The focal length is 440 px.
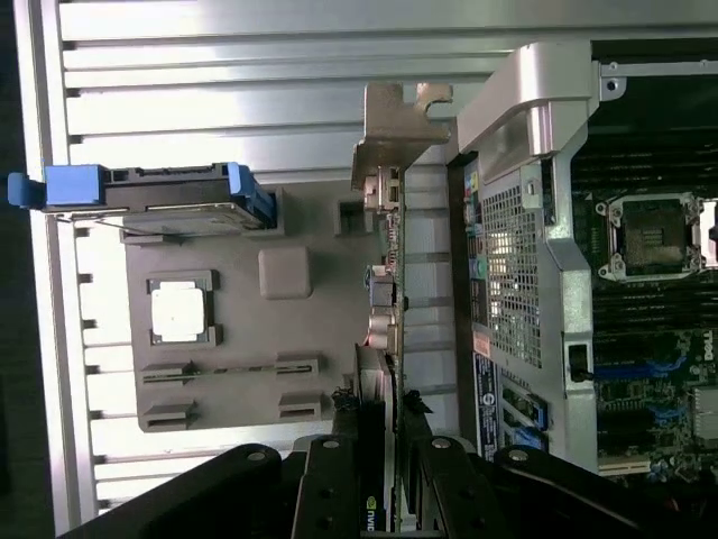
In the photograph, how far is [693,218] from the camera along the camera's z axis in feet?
1.261

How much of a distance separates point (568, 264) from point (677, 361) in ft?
0.776

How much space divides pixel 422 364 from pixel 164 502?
1.093 feet

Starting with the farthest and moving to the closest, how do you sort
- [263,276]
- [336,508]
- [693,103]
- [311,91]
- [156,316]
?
[311,91]
[156,316]
[693,103]
[263,276]
[336,508]

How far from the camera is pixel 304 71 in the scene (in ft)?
1.271

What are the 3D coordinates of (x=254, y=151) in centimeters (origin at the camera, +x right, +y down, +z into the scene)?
(-9.1, -10.8, 38.7)

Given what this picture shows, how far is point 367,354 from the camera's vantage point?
0.495 feet

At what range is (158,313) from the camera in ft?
1.193

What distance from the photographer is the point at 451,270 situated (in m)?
0.397

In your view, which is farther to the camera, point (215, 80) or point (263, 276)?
point (215, 80)

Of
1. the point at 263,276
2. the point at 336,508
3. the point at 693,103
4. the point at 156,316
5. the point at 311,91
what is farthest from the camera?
the point at 311,91

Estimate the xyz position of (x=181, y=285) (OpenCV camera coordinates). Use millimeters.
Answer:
(-148, 9, 368)

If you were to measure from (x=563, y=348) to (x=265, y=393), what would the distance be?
251 mm

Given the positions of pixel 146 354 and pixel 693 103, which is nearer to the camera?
pixel 693 103

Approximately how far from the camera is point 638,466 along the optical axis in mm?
377

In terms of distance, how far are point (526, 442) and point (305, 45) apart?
0.361 m

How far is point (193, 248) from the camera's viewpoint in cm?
37.7

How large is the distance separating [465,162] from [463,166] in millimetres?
11

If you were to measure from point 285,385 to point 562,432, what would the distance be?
228 millimetres

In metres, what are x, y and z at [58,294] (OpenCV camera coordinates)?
(-0.261, 0.018, 0.382)

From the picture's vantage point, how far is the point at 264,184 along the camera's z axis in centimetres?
37.9

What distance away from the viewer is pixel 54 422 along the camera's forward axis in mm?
382

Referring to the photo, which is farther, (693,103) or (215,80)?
(215,80)
